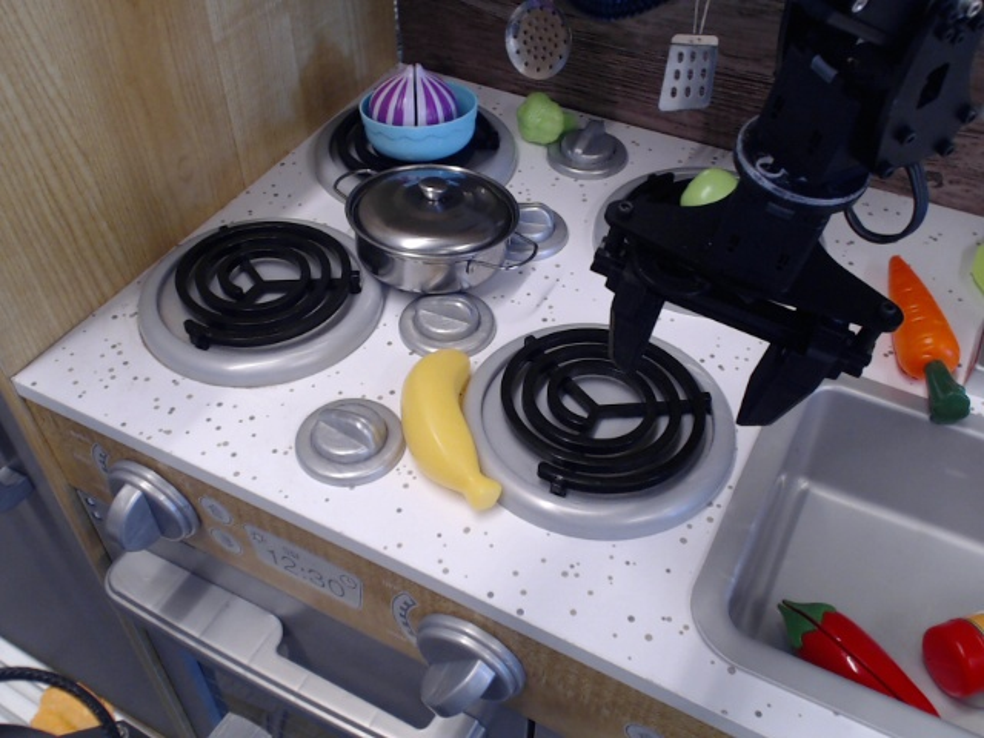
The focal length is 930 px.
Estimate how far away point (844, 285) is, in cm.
31.1
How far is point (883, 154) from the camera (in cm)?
25.2
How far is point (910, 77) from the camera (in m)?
0.228
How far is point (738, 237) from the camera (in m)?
0.294
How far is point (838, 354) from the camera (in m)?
0.319
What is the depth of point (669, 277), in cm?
32.8
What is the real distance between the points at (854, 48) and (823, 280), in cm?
8.3
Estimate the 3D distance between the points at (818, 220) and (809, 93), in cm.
4.1
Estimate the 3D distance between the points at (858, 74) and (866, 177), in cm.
3.8
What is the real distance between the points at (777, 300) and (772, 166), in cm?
5.1
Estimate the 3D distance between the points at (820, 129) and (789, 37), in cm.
2.9
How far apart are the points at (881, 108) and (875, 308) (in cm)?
7.9
